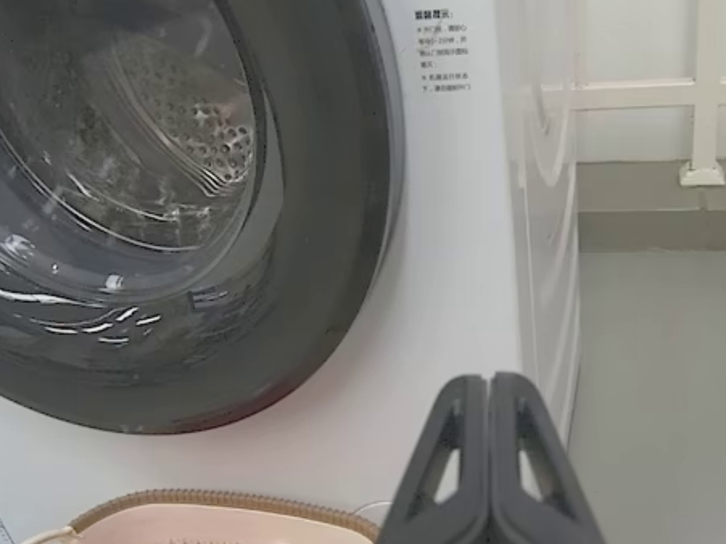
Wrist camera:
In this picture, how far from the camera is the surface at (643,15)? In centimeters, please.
Approximately 122.2cm.
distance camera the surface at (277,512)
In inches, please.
Approximately 25.1in.
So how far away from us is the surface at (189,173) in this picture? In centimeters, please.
Approximately 57.9cm.
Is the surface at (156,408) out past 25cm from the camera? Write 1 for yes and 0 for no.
1
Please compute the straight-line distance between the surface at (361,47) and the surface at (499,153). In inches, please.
Approximately 4.1in.
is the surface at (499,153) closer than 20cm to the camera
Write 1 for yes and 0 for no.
0
